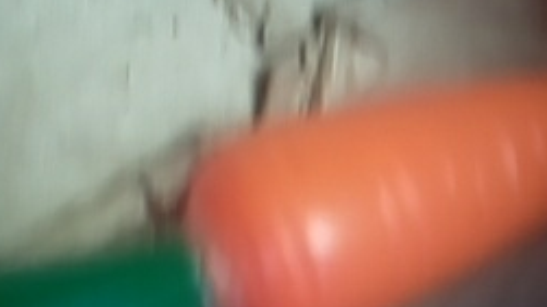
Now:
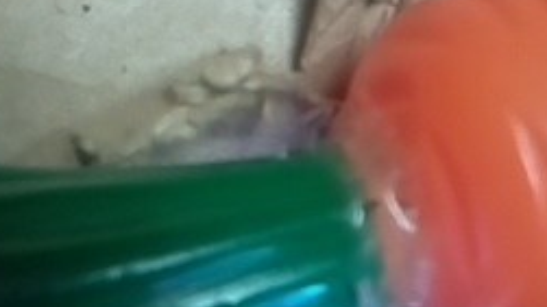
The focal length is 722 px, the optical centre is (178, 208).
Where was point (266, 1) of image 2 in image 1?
[236, 82]
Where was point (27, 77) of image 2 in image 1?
[92, 150]
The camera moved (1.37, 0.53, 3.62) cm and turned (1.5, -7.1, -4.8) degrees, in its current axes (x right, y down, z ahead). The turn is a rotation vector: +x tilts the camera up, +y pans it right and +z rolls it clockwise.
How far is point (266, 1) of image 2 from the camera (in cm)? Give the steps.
Same point in image 1: (236, 82)
Lens distortion: small
Corrected for the turn = (236, 82) rotated by (-1.5, 7.1, 4.8) degrees = (337, 108)
Shift in y = 108 - 1 = 107 px
Pixels from centre = 108 - 208 = -100 px
Depth = (focal length × move down - pixels from centre × move ahead) / shift = (722 × 0.53 - (-100) × 3.62) / 107 = (382.66 - (-362)) / 107 = 744.66 / 107 = 7.0 cm
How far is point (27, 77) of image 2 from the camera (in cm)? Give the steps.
Same point in image 1: (92, 150)
Lens distortion: small
Corrected for the turn = (92, 150) rotated by (-1.5, 7.1, 4.8) degrees = (186, 166)
Shift in x = 186 - 27 = 159 px
Pixels from centre = 186 - 178 = 8 px
Depth = (focal length × move right - pixels from centre × move ahead) / shift = (722 × 1.37 - 8 × 3.62) / 159 = (989.14 - 28.96) / 159 = 960.18 / 159 = 6.0 cm
